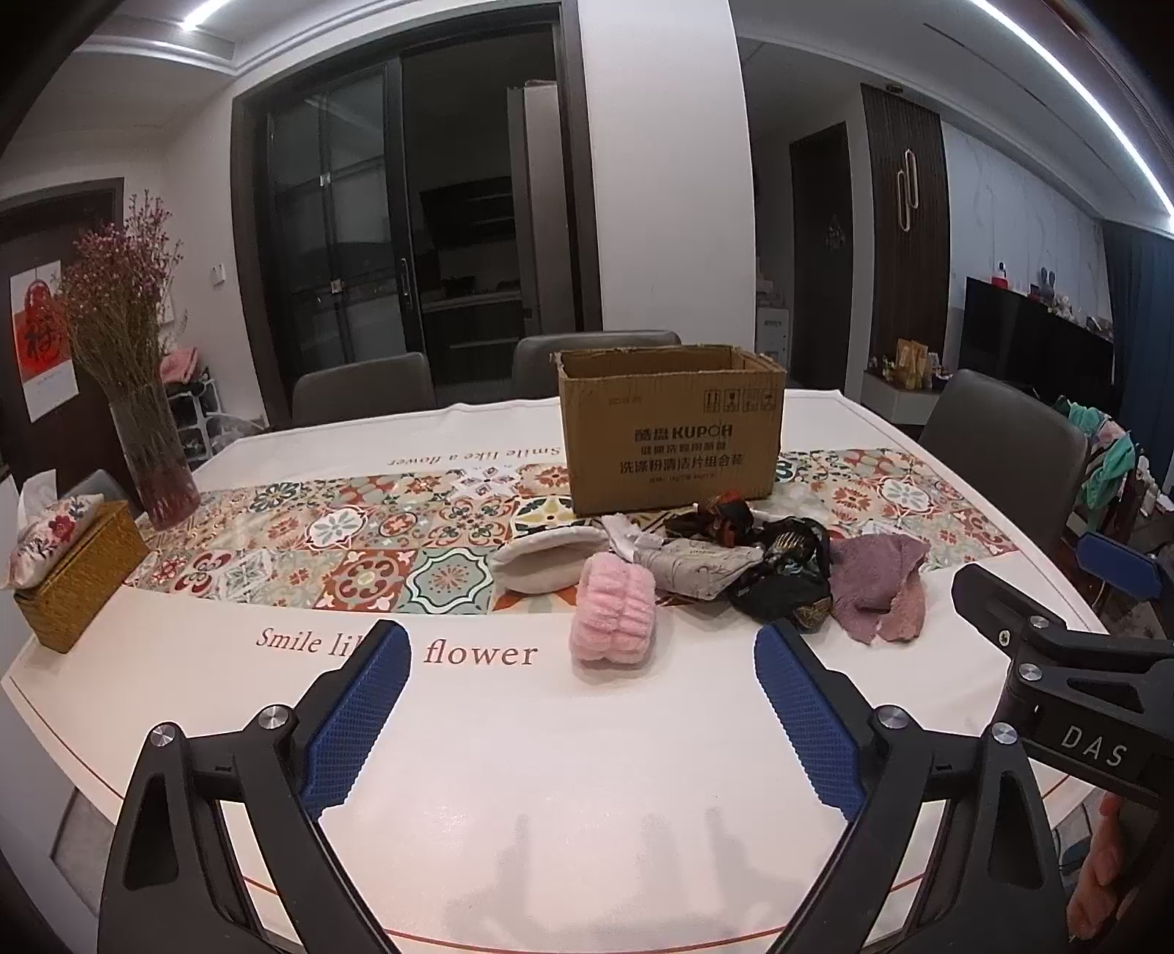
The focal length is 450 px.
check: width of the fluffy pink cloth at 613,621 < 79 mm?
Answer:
yes
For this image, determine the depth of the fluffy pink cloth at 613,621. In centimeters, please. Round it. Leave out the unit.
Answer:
29
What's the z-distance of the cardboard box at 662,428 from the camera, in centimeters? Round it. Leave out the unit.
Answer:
44
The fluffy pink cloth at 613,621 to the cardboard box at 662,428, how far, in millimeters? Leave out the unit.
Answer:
216
